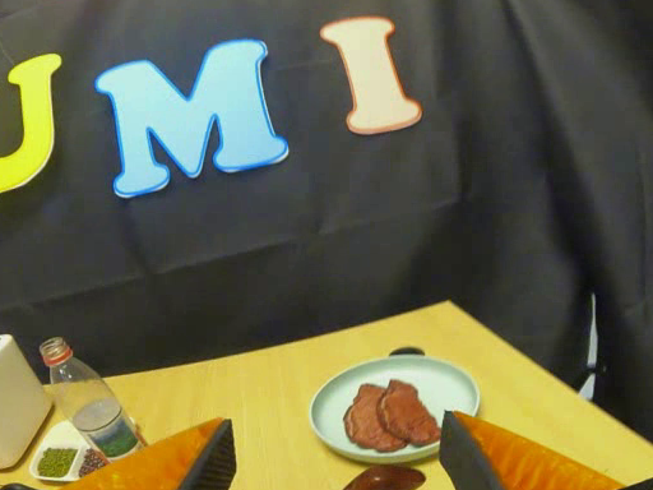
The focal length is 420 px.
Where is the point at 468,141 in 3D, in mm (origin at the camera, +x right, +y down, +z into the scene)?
(299, -249, 806)

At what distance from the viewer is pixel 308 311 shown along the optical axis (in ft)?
2.63

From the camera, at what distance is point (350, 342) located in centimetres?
68.4

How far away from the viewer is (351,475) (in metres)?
0.37

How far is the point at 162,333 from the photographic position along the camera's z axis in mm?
777

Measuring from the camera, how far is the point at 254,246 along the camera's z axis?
2.548 feet

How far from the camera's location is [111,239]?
2.418ft

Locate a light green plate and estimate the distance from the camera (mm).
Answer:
[333,406], 493 mm

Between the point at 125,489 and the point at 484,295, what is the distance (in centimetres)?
85.1

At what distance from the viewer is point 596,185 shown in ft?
2.13

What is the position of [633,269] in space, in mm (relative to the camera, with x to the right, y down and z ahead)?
(568, 50, 606)

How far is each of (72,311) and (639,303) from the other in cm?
113.7

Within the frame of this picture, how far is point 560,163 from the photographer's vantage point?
0.70 m

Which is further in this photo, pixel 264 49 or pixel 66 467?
pixel 264 49

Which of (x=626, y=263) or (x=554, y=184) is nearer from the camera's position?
(x=626, y=263)

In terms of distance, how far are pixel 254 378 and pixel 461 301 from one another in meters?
0.48

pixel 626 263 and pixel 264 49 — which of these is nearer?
pixel 626 263

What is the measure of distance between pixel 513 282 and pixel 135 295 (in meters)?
0.78

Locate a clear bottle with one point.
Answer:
[95,408]
